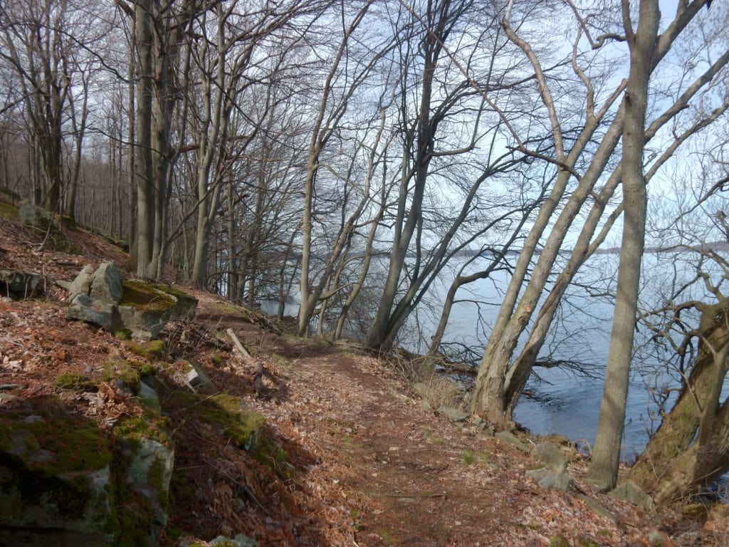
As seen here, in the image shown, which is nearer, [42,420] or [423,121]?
[42,420]

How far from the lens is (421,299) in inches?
674

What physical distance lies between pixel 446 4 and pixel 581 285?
7599 millimetres

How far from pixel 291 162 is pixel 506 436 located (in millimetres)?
13978

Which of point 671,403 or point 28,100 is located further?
point 28,100

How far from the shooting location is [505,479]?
5.48 meters

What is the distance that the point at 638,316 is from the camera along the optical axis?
963 centimetres

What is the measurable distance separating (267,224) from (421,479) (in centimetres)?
1874

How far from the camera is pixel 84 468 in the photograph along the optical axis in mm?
2330

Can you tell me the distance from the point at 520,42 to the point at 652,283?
7.00 m

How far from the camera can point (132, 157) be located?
54.2 feet

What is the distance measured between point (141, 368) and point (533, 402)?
40.4 feet

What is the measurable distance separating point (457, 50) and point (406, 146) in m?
2.70

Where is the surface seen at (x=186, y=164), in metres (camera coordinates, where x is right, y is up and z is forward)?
(-6.85, 4.20, 18.78)

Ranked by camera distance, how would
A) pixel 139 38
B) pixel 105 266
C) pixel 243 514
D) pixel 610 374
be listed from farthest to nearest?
pixel 139 38 > pixel 610 374 > pixel 105 266 > pixel 243 514

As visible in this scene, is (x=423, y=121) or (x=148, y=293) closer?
(x=148, y=293)

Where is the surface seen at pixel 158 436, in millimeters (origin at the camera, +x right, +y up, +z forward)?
(-1256, -991, 2980)

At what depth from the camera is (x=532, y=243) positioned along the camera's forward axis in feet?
28.8

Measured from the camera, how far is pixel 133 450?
111 inches

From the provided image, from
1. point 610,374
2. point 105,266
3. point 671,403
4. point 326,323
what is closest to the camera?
point 105,266

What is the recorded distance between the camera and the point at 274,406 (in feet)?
20.1

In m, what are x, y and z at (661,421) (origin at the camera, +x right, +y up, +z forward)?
(5.05, -2.51, 8.31)

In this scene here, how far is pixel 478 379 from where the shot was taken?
8461 millimetres
